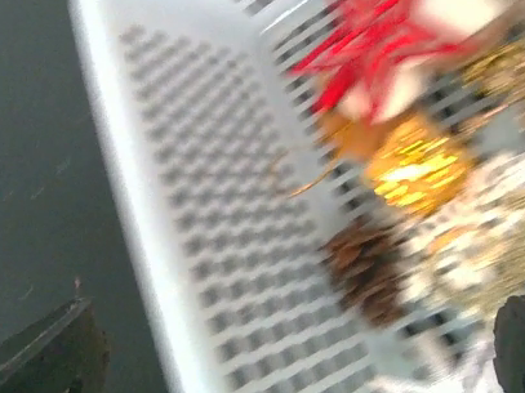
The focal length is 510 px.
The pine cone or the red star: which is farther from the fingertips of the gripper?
red star
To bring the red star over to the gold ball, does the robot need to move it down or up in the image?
down
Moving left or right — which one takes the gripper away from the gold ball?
left
